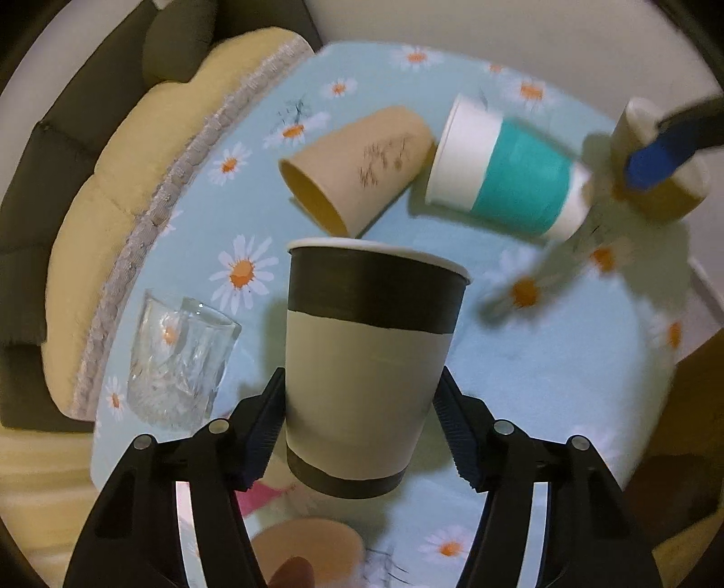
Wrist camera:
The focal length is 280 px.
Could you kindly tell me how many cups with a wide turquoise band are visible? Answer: There is one cup with a wide turquoise band.
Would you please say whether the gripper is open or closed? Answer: Closed around an object
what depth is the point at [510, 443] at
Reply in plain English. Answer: 6.7 cm.
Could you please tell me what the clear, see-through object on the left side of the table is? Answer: It is a clear drinking glass.
